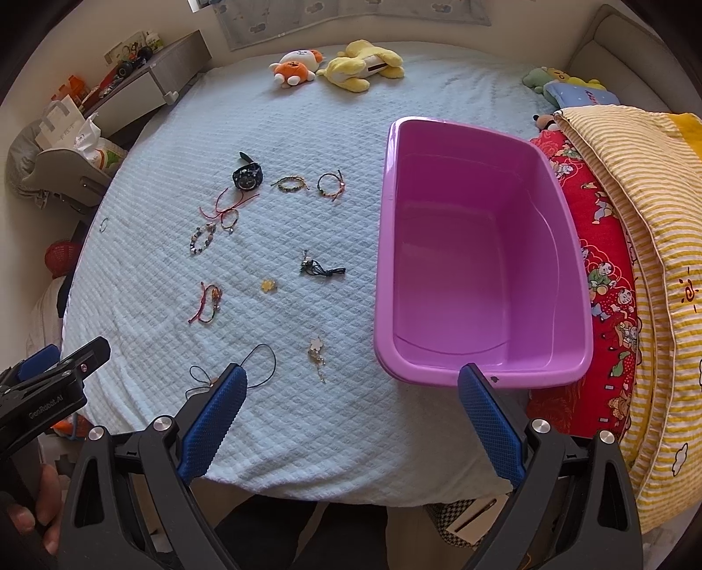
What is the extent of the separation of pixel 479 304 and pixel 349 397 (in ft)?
0.86

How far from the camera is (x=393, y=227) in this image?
0.27 metres

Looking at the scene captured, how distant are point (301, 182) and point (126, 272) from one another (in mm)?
501

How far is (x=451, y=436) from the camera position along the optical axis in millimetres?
360

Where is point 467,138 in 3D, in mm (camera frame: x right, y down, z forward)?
(175, -246, 332)

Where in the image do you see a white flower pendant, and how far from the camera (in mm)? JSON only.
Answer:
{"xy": [317, 349], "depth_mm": 418}

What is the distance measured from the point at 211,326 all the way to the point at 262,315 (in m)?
0.11

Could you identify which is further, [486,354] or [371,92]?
[371,92]

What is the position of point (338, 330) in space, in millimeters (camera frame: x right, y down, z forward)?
(-22, 49, 427)

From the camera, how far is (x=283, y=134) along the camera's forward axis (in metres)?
0.58

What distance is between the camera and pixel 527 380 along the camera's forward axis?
0.690ft

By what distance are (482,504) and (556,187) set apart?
75.0cm

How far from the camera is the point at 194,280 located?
1.560 feet

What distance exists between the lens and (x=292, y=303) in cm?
44.1

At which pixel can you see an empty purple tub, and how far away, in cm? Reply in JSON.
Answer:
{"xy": [478, 259], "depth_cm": 44.7}

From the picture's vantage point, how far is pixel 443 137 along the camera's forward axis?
34.0cm

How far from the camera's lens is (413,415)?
0.38m

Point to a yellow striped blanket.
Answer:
(645,228)

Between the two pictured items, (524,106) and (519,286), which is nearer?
(519,286)

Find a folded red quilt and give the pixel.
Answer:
(610, 285)

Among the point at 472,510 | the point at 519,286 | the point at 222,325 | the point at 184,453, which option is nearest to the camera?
the point at 184,453
